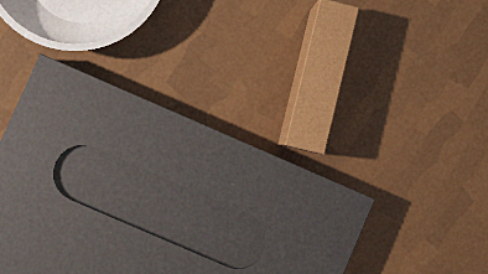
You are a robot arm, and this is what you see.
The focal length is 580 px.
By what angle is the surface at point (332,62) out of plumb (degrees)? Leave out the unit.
90
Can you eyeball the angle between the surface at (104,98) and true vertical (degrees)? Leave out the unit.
90
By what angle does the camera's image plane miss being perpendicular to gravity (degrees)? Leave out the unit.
3
